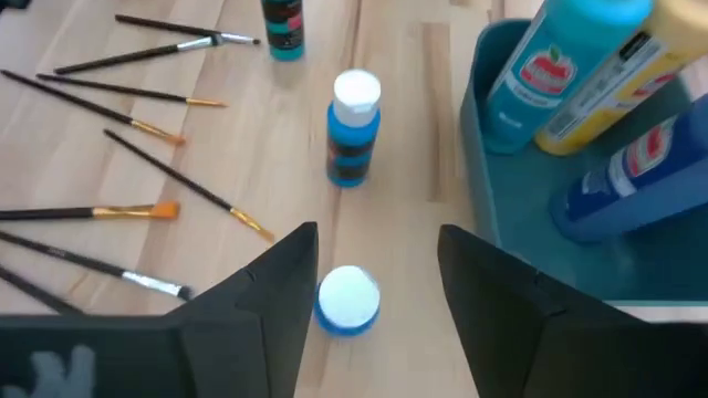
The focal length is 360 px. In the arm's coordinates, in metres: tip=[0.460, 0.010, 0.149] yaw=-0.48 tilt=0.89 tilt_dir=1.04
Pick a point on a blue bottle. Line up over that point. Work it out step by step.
Blue bottle: at (351, 299)
Where the gripper would land: (367, 305)
Offset right in the picture ≈ -0.007 m
Offset up in the picture ≈ 0.003 m
Picture right, in the arm's axes = (cos(yaw), sin(yaw)) = (cos(-0.48), sin(-0.48)) = (0.887, -0.462)
Picture up, in the arm's axes = (-sin(yaw), cos(yaw)) = (0.462, 0.887)
Move = offset right × picture right + offset up × picture up = -0.007 × (0.887, -0.462) + 0.003 × (0.462, 0.887) = (-0.005, 0.006) m
Goal = tip + move = (0.460, 0.010) + (-0.005, 0.006) = (0.455, 0.016) m
Length of the move = √((-0.005)² + 0.006²) = 0.008 m
Lined up before the move (within 0.02 m)? 0.008 < 0.02, so yes
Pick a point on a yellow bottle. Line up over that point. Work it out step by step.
Yellow bottle: at (620, 93)
Where the gripper would land: (367, 305)
Offset right in the picture ≈ 0.169 m
Offset up in the picture ≈ 0.140 m
Picture right, in the arm's axes = (cos(yaw), sin(yaw)) = (cos(-0.48), sin(-0.48)) = (0.887, -0.462)
Picture up, in the arm's axes = (-sin(yaw), cos(yaw)) = (0.462, 0.887)
Move = offset right × picture right + offset up × picture up = 0.169 × (0.887, -0.462) + 0.140 × (0.462, 0.887) = (0.215, 0.046) m
Goal = tip + move = (0.460, 0.010) + (0.215, 0.046) = (0.675, 0.056) m
Length of the move = √(0.215² + 0.046²) = 0.220 m
Lined up before the move (within 0.02 m)? 0.220 ≥ 0.02, so no
